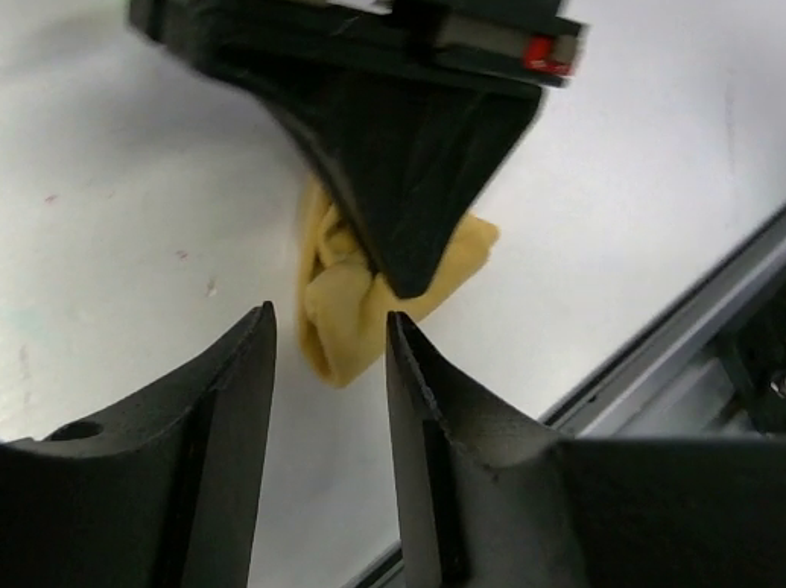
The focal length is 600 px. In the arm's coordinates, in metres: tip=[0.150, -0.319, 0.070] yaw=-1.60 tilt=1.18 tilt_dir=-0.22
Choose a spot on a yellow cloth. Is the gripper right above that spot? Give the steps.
Yellow cloth: at (347, 300)
Where the gripper would land: (258, 343)
Error right in the picture ≈ 0.023 m
Error up in the picture ≈ 0.015 m
Picture right, in the arm's axes = (cos(yaw), sin(yaw)) = (cos(-1.60), sin(-1.60)) = (-0.029, -1.000)
Picture up, in the arm's axes = (-sin(yaw), cos(yaw)) = (1.000, -0.029)
Move = error right × picture right + error up × picture up = 0.023 × (-0.029, -1.000) + 0.015 × (1.000, -0.029) = (0.014, -0.023) m
New position = tip + move = (0.150, -0.319) + (0.014, -0.023) = (0.164, -0.342) m
Length of the move = √(0.014² + (-0.023)²) = 0.027 m
Lined up (within 0.02 m)? 0.027 ≥ 0.02, so no
